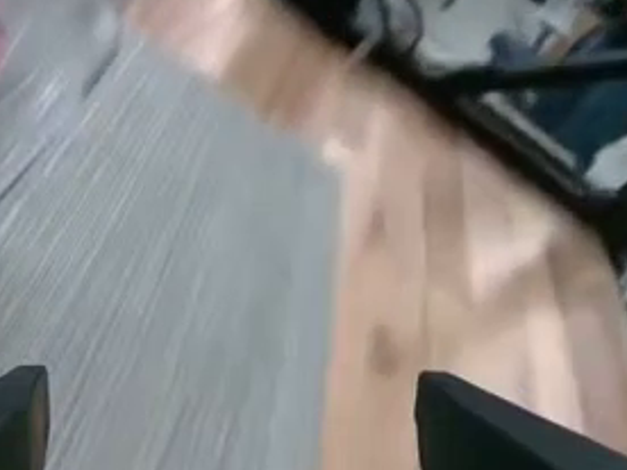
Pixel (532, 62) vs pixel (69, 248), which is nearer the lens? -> Pixel (69, 248) is closest.
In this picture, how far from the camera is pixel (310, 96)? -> Around 56.7 centimetres.
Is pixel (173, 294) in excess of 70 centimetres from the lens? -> No
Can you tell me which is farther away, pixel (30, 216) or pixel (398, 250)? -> The more distant is pixel (398, 250).
